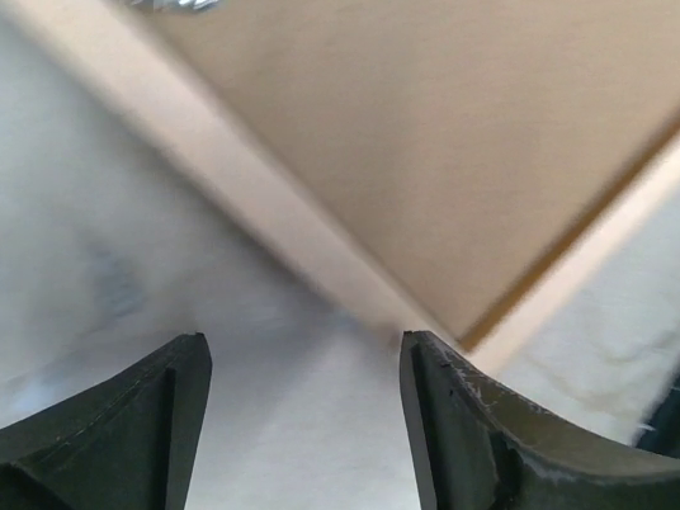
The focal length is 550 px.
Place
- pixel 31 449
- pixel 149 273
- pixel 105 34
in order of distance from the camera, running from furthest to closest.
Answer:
1. pixel 149 273
2. pixel 105 34
3. pixel 31 449

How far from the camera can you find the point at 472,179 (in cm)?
15.8

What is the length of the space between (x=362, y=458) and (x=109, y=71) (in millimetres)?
152

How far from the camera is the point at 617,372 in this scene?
23.9 cm

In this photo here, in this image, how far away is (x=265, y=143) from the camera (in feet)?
0.434

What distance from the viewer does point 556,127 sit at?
16.2 centimetres

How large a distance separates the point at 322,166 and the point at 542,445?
8.8cm

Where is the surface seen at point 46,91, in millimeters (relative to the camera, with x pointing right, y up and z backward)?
(-64, 36, -118)

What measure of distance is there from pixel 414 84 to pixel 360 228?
0.040 meters

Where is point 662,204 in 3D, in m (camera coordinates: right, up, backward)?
(0.124, 0.019, -0.208)

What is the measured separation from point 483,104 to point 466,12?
0.081ft

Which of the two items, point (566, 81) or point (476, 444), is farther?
point (566, 81)

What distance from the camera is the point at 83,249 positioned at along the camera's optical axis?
13.3 centimetres

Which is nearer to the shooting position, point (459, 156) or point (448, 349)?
point (448, 349)

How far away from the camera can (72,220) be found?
130mm

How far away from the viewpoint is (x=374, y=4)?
0.131m

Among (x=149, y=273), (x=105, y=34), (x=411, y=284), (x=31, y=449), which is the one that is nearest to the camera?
(x=31, y=449)

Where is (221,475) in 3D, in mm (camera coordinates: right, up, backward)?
(-38, -71, -176)

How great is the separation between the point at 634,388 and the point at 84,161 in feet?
0.803

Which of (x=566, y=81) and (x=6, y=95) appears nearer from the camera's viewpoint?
(x=6, y=95)

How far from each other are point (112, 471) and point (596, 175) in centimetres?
16.1

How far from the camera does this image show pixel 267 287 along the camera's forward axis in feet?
0.513

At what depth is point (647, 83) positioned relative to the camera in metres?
0.171
